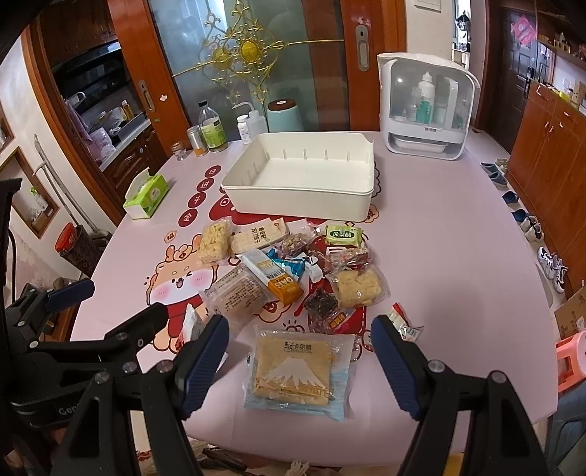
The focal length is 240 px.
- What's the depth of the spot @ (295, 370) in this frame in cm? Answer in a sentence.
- The camera is 28.3 centimeters from the spot @ (295, 370).
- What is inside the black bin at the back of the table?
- The bin is white, and it's empty.
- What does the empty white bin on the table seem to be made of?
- It seems to be made of plastic.
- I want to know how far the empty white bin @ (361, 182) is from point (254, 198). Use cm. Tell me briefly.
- 26.5 centimeters or so.
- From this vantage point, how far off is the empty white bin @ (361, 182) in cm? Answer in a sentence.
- The camera is 55.8 centimeters from the empty white bin @ (361, 182).
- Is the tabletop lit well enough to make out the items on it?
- Yes, the tabletop is brightly and evenly lit, so the items are easy to make out.
